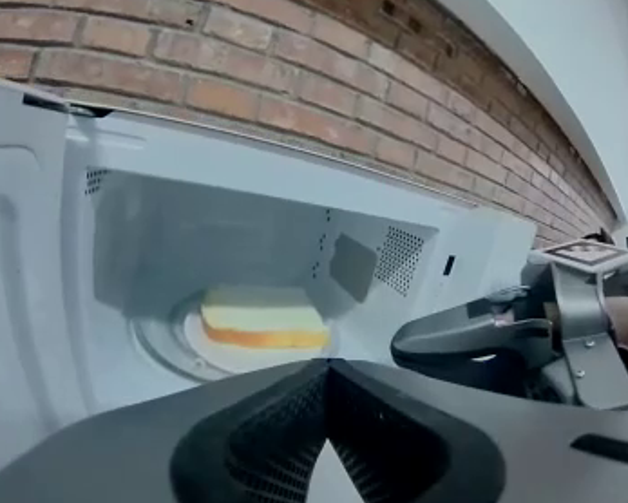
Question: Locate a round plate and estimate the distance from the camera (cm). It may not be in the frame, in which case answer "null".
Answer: 165,341, 26.5 cm

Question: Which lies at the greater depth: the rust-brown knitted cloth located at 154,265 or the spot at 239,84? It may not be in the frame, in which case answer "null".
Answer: null

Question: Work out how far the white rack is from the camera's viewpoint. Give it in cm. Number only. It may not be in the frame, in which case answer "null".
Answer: null

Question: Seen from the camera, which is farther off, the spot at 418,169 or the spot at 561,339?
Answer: spot at 418,169

